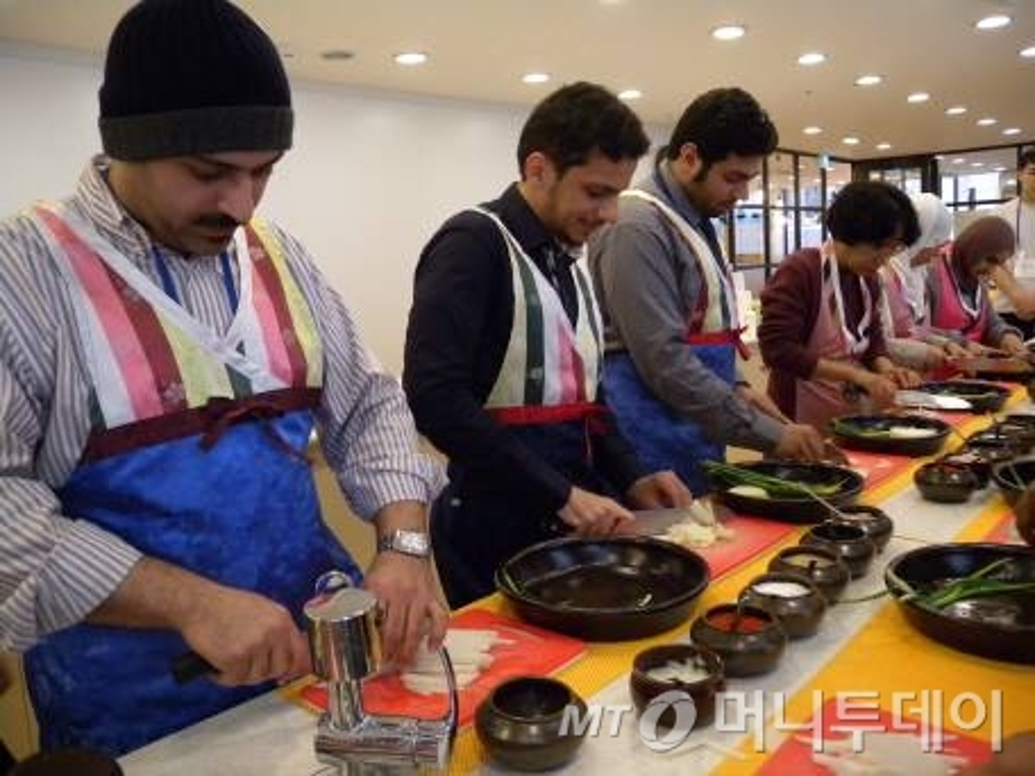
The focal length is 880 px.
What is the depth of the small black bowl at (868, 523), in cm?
157.0
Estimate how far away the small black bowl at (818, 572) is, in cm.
135.5
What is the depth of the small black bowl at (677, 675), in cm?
102.1
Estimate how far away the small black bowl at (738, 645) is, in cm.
110.4
